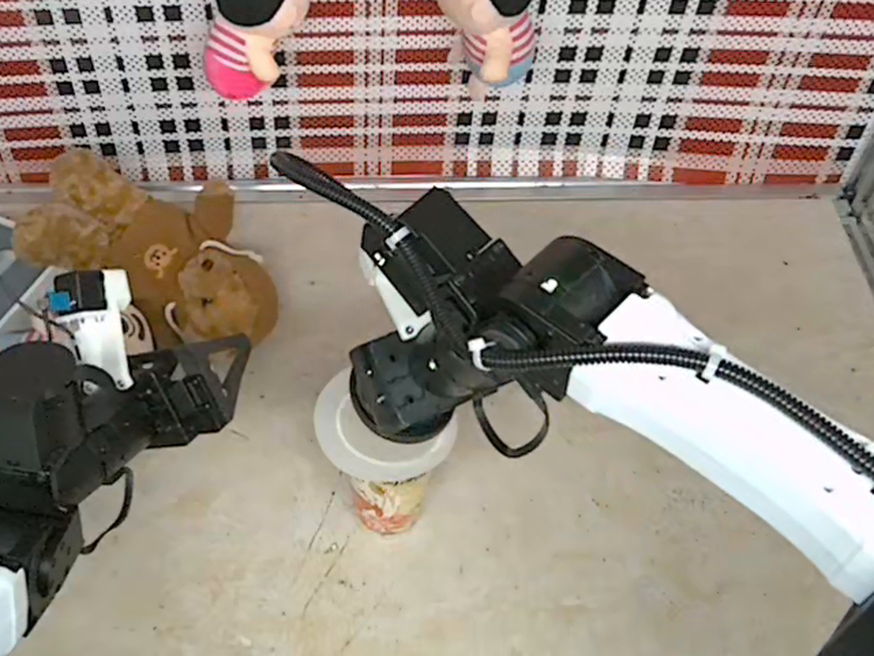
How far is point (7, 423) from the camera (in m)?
0.620
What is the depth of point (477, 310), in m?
0.596
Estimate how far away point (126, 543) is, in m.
0.946
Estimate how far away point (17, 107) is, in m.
1.192
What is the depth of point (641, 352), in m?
0.527
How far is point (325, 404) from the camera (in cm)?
84.4
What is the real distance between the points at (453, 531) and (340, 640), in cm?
15.3
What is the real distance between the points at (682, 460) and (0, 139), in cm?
96.4
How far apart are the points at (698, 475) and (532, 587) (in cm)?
42.6
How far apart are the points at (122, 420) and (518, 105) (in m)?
0.693
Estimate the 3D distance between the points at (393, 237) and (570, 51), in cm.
64.1
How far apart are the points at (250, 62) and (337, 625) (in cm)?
54.8
